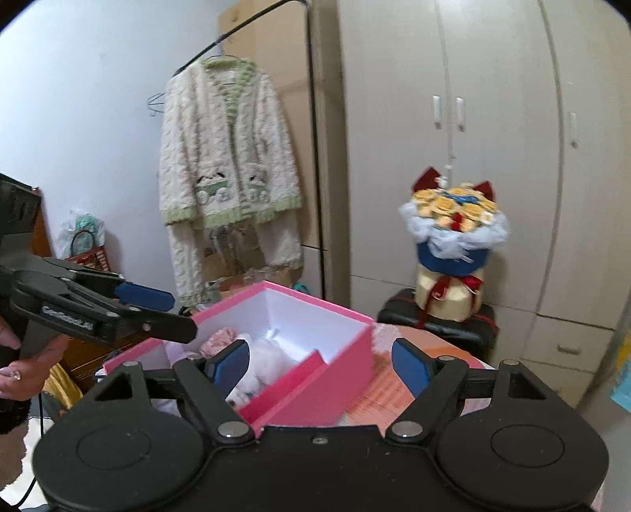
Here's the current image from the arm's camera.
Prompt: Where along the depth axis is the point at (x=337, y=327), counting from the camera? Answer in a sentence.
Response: The picture puts the point at (x=337, y=327) at a depth of 39.0 cm.

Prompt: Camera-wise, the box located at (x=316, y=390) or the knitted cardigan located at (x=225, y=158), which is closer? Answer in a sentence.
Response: Checking the box located at (x=316, y=390) against the knitted cardigan located at (x=225, y=158), the one with less depth is the box.

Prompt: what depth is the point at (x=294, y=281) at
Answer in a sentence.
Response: In camera coordinates, the point at (x=294, y=281) has a depth of 143.5 cm.

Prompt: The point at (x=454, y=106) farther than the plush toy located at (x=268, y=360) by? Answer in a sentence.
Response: The point at (x=454, y=106) is farther from the camera than the plush toy located at (x=268, y=360) by 36.5 cm.

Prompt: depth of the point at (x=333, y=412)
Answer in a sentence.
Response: The point at (x=333, y=412) lies at roughly 32.4 cm from the camera.

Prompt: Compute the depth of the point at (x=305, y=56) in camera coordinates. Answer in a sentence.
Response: Along the camera's viewing axis, the point at (x=305, y=56) is 95.8 cm out.

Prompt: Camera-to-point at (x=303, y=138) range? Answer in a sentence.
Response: The point at (x=303, y=138) sits 112.4 cm from the camera.

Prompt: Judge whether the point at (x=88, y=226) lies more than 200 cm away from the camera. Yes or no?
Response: no

